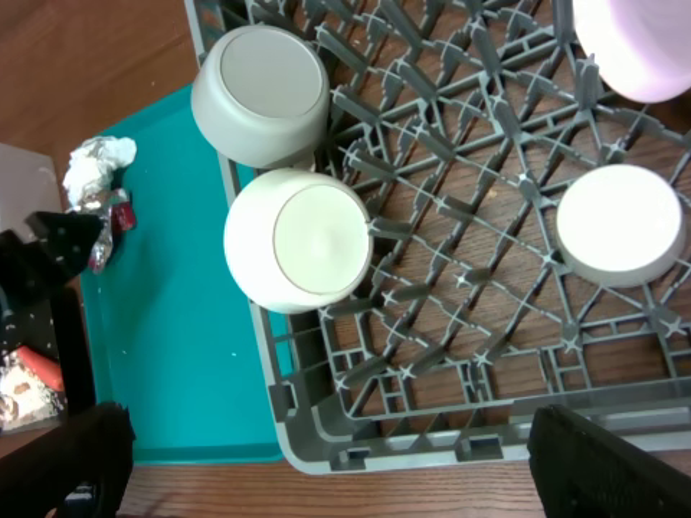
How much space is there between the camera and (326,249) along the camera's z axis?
0.344 metres

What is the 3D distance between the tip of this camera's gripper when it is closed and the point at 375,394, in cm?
34.1

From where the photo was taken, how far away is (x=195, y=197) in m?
0.525

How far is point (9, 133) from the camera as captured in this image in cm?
69.8

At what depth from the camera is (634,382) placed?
33.6 cm

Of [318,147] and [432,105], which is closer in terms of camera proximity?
[432,105]

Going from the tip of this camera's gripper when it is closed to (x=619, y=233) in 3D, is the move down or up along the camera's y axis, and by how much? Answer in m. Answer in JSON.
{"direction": "up", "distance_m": 0.048}

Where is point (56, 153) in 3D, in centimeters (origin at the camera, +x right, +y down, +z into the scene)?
(-41.0, -15.0, 64.5)

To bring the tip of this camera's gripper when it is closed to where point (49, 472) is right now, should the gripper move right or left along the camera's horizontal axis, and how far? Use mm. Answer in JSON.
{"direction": "left", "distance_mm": 40}

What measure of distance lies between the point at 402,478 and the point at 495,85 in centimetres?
34.4

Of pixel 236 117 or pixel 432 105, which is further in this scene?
pixel 432 105

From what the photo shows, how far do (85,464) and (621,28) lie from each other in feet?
1.166

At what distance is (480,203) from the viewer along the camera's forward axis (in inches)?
15.19

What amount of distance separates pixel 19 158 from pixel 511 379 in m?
0.644

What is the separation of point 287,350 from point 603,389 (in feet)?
0.790

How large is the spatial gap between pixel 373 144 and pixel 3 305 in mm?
355

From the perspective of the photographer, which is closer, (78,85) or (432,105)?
(432,105)

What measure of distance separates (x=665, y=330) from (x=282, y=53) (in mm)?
323

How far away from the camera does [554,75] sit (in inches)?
14.16

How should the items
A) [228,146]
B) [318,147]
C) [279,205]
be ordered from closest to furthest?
[279,205] < [228,146] < [318,147]

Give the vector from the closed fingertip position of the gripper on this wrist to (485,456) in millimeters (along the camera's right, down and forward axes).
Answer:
(90, 88, 197)

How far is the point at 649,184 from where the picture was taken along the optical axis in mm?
243

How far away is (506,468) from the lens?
0.378 meters

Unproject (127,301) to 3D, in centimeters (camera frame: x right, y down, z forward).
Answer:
(-27.3, 5.3, 57.4)

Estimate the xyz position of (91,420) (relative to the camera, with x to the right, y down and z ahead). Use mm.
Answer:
(-44, 28, 80)

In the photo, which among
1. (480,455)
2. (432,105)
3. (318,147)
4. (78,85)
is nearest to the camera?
(480,455)

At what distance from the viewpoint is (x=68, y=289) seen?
2.020 ft
